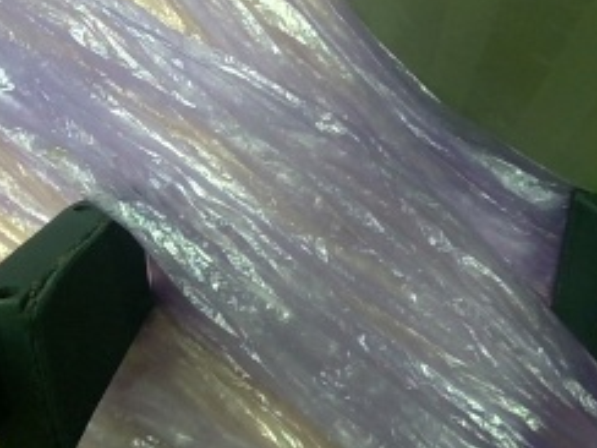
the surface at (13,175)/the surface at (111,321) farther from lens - The surface at (13,175).
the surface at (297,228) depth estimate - 10.3 cm.
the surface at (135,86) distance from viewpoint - 11.8 cm.
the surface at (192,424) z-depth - 9.9 cm.
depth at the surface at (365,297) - 10.0 cm.
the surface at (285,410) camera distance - 9.8 cm.
